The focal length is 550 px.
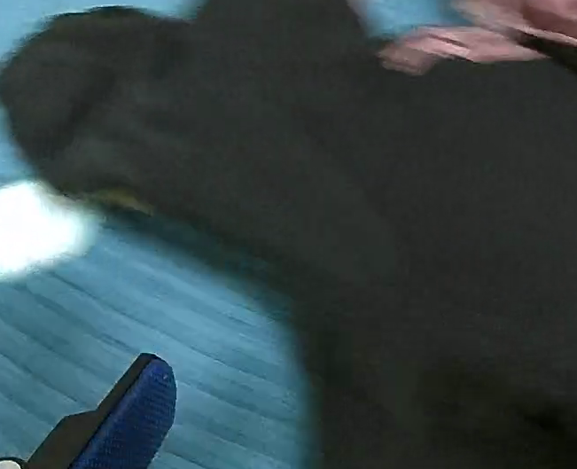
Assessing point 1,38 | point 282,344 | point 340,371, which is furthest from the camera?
point 1,38

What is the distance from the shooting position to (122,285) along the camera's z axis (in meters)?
0.263

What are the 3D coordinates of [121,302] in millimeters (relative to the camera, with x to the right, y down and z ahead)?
(-82, 33, 258)

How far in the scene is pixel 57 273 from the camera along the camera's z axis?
262 mm

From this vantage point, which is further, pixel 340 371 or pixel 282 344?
pixel 282 344

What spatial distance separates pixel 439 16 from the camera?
1.249 feet

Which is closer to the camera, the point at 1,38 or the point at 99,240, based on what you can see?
the point at 99,240

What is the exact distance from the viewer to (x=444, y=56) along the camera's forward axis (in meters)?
0.299

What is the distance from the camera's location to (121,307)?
25.7cm

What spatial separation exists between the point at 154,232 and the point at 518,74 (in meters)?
0.226

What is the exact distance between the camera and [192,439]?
22.8cm

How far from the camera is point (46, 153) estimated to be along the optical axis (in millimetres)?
261

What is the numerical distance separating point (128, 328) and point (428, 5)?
31.8 cm

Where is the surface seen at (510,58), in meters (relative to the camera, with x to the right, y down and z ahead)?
(0.134, -0.109, 0.303)

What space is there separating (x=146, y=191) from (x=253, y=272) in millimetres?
66

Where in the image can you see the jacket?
(485,257)

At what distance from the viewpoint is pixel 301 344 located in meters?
0.251

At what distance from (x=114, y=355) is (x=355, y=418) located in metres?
0.115
